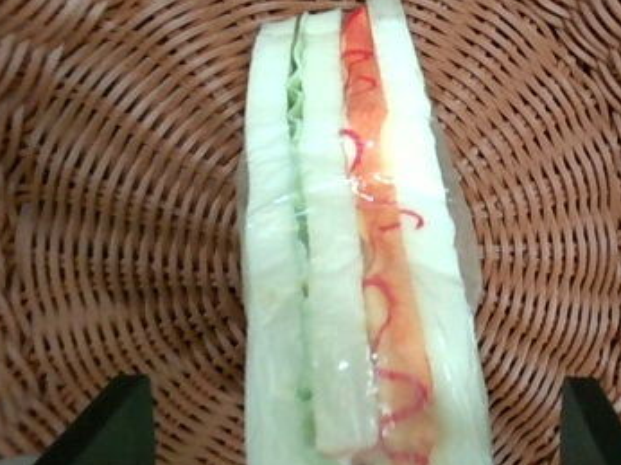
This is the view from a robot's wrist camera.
Input: Which direction along each gripper axis, and how far, to get the fingertips on the wrapped sandwich at pixel (356, 302)?
Output: left: 0 millimetres / up: 25 millimetres / back: 8 millimetres
